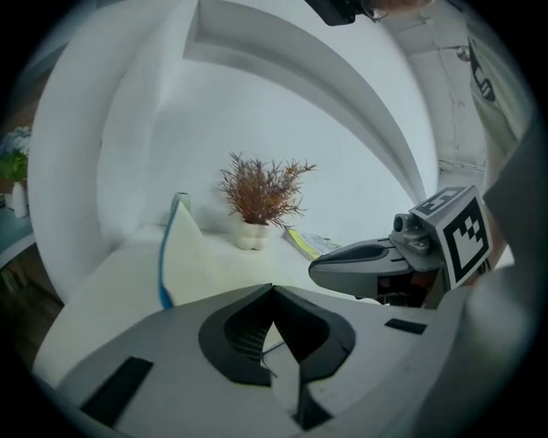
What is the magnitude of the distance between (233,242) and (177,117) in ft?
1.354

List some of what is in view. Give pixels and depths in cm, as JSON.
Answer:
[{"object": "white pot", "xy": [252, 236], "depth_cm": 34.9}]

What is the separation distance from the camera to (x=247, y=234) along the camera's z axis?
1.125 ft

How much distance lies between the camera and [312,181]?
50.7cm

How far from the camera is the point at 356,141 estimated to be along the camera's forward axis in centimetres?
54.4

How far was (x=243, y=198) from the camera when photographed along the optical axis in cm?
31.4

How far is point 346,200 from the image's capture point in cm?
62.5

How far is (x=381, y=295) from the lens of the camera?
88 mm

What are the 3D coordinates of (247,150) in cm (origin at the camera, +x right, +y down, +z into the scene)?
(-8.3, -22.0, 37.8)

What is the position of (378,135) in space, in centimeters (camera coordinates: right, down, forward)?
(65.9, -53.4, 60.5)

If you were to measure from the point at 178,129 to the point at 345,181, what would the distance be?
2.309 feet

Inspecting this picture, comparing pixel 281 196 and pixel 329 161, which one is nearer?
pixel 281 196

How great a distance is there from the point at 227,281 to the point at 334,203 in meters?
0.564

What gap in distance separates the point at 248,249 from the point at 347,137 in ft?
2.162

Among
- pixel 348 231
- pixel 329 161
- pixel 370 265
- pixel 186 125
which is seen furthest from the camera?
pixel 348 231

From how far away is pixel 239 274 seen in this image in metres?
0.258

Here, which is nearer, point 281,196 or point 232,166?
point 281,196

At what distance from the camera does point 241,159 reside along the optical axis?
1.247 feet
